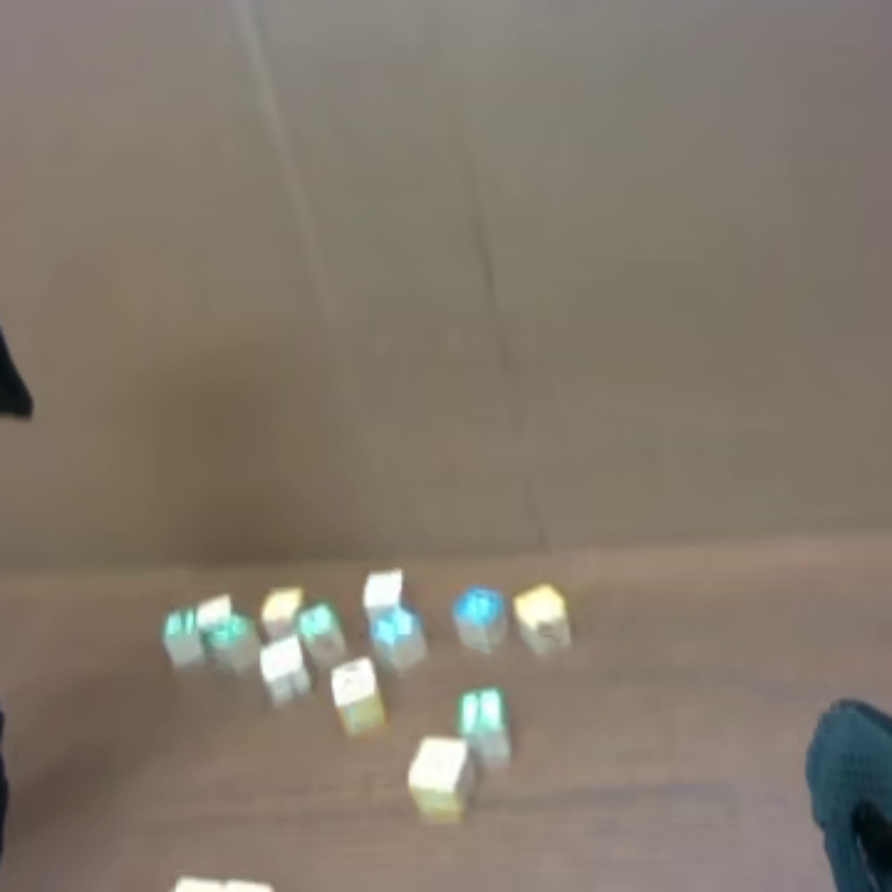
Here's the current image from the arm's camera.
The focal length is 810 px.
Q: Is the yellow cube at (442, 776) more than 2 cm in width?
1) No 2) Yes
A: 2) Yes
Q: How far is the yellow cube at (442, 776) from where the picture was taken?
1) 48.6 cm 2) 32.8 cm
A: 1) 48.6 cm
